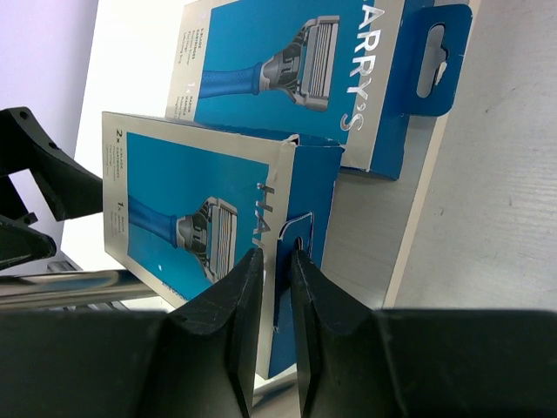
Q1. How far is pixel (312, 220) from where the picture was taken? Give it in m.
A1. 0.154 meters

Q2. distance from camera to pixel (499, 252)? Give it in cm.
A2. 20.4 centimeters

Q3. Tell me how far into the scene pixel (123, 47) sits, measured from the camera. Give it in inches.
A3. 23.1 inches

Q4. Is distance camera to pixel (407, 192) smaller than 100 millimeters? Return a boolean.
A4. False

